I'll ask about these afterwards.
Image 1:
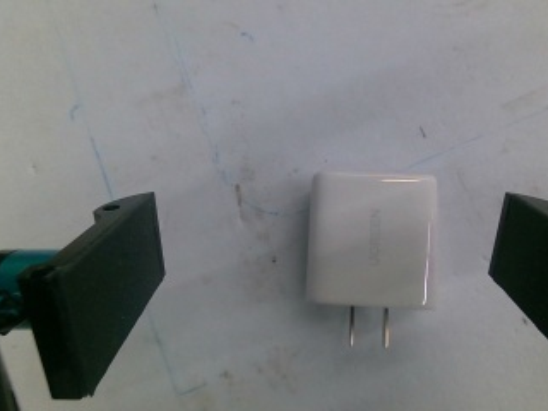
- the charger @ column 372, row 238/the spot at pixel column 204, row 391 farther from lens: the spot at pixel column 204, row 391
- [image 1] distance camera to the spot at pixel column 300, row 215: 0.165 meters
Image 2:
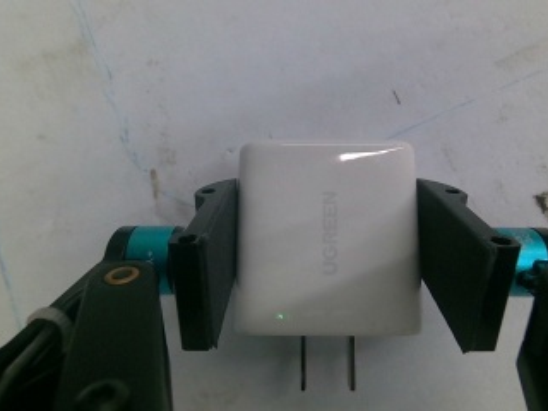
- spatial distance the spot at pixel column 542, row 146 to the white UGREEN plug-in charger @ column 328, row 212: 0.086 meters
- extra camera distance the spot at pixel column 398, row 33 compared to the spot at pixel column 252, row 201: 0.044 meters
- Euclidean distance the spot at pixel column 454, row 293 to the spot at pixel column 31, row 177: 0.135 meters
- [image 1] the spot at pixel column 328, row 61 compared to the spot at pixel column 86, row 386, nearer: the spot at pixel column 86, row 386
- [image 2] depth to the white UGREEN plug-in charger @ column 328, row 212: 0.081 meters
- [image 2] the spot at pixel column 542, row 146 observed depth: 0.116 meters
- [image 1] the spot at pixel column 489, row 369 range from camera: 0.143 meters
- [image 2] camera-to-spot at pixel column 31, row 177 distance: 0.131 meters
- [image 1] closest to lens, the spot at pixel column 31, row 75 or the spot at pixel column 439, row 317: the spot at pixel column 439, row 317
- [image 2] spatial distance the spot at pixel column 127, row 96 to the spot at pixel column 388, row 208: 0.100 meters
